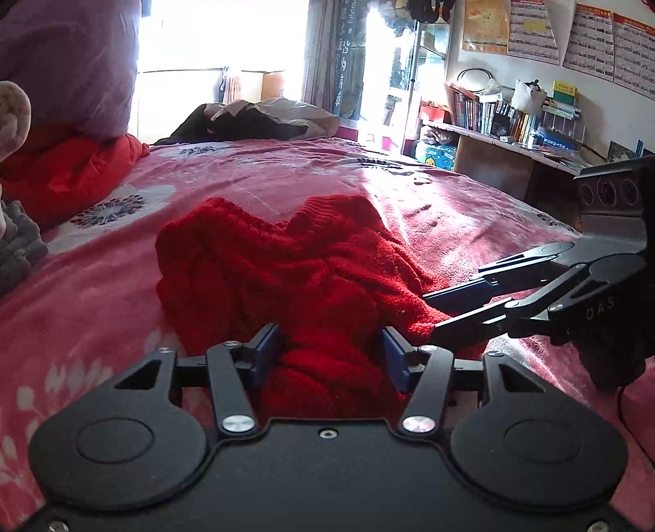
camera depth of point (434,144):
162.3 centimeters
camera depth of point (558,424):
4.8 centimeters
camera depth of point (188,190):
42.2 centimeters
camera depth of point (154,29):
204.6 centimeters
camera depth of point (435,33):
151.0 centimeters
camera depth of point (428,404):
6.7 centimeters
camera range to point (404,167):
73.7 centimeters
